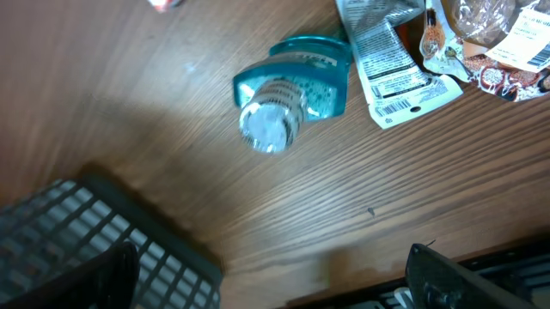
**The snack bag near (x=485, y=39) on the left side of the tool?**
no

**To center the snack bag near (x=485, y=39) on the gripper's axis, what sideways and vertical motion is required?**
right: 0.165 m, up: 0.063 m

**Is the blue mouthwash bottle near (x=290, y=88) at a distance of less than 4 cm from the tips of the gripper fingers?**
no

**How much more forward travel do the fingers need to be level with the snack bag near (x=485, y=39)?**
~0.161 m

